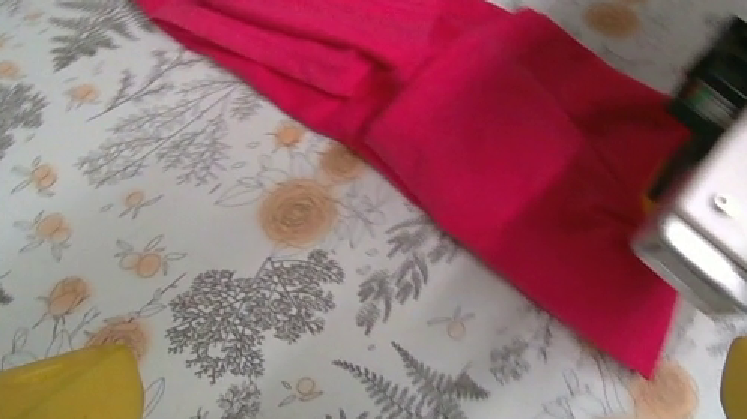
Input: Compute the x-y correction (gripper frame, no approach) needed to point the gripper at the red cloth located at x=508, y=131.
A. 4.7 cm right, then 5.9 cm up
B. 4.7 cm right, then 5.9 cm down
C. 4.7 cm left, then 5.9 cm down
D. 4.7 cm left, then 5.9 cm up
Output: B.
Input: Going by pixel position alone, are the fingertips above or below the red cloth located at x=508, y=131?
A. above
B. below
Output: B.
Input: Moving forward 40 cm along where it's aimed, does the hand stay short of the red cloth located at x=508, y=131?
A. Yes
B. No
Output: B.
